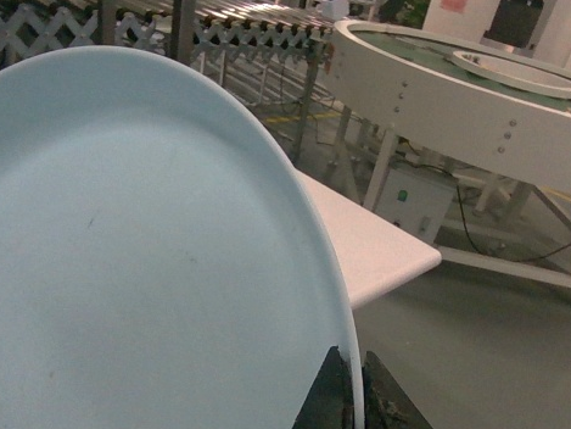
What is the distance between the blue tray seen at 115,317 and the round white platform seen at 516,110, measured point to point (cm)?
Around 166.5 cm, point to point.
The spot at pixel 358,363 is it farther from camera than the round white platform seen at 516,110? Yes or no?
no
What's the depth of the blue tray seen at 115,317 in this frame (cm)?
Its depth is about 13.2 cm.
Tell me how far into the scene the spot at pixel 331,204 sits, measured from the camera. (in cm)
Its depth is about 79.4 cm.
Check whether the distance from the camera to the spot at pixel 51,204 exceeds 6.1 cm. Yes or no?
yes
